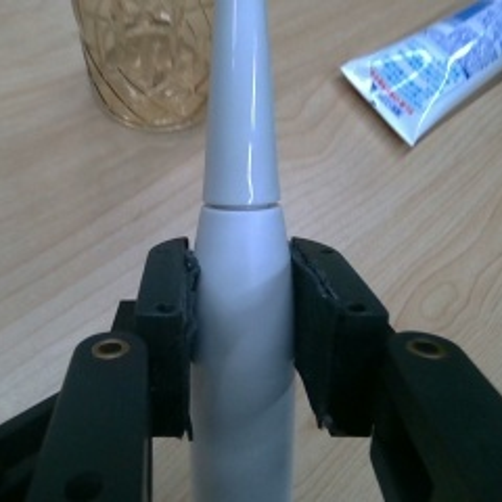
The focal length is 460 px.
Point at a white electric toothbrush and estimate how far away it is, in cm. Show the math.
Position in the image: (243, 354)
Edges: (195, 251), (287, 251)
Apparent size = 287 − 195 = 92 px
Real size ≈ 1.9 cm
Depth = focal length × real size / apparent size = 460 × 1.9 / 92 = 9.5 cm
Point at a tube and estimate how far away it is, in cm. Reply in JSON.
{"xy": [415, 78], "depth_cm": 24.9}
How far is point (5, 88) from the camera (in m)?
0.238
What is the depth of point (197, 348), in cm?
9.6
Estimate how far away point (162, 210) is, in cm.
22.0
